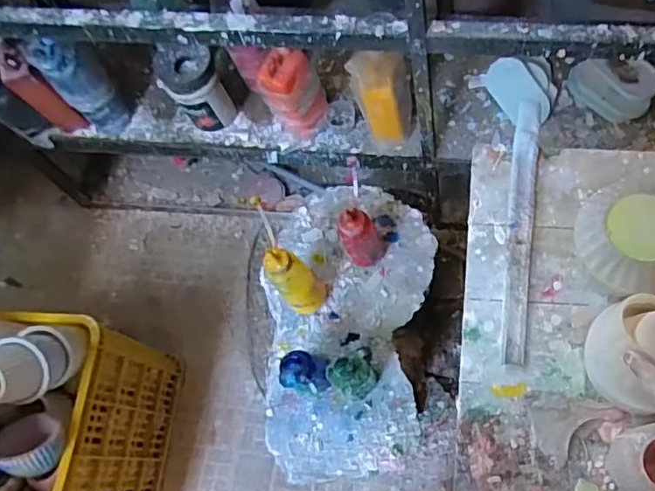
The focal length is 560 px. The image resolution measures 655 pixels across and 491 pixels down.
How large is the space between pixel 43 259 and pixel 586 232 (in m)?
1.58

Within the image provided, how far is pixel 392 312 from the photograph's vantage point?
105.2 cm

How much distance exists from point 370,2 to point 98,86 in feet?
2.69

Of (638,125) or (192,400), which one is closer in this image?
(638,125)

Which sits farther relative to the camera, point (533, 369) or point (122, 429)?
point (122, 429)

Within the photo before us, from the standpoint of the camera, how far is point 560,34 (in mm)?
863

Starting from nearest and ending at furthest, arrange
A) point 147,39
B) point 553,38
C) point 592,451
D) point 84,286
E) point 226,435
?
point 592,451, point 553,38, point 147,39, point 226,435, point 84,286

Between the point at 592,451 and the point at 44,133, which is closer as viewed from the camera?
the point at 592,451

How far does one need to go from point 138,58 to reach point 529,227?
3.736 feet

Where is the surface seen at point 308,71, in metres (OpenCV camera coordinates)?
(-0.027, -0.346, 1.164)

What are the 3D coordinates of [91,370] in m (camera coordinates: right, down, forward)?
(-0.418, 0.234, 1.136)

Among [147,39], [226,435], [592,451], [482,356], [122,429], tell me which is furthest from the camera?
[226,435]

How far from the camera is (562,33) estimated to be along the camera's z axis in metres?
0.86

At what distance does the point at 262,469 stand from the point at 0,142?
118.8cm

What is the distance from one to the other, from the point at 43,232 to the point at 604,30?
1565 millimetres

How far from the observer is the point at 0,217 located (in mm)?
1822

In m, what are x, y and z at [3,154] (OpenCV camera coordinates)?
(-0.881, -0.253, 1.810)

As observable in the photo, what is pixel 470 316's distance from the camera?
649 mm

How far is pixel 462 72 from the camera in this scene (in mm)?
1255

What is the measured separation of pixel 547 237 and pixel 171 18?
757 millimetres

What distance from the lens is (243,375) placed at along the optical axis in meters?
1.45

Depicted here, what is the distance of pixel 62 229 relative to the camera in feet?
5.78

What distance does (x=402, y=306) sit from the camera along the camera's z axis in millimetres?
1053
